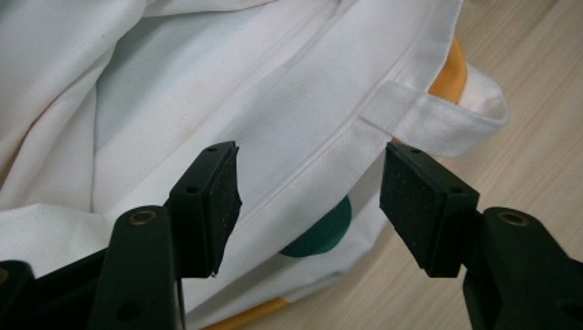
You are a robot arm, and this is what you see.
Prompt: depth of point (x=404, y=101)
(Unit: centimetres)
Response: 13.7 centimetres.

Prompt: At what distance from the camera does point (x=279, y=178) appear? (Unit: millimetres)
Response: 159 millimetres.

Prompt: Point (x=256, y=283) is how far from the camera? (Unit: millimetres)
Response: 145 millimetres.

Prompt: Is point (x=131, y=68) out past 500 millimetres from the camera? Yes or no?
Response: No.

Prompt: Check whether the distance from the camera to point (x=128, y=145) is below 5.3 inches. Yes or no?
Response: No.

